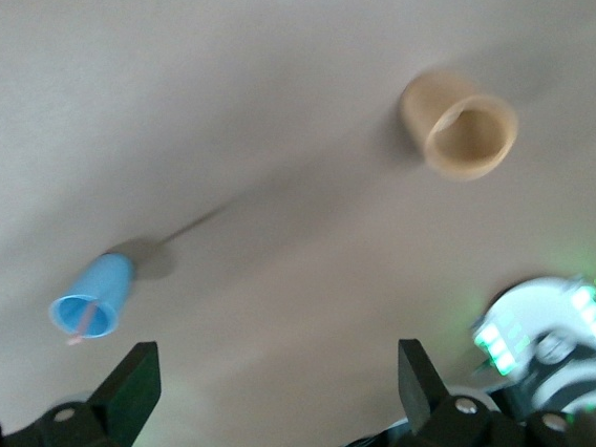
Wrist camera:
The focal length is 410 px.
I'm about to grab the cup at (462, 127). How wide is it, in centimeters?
Looks like 8.6 cm.
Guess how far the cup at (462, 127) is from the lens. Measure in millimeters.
About 478 mm.
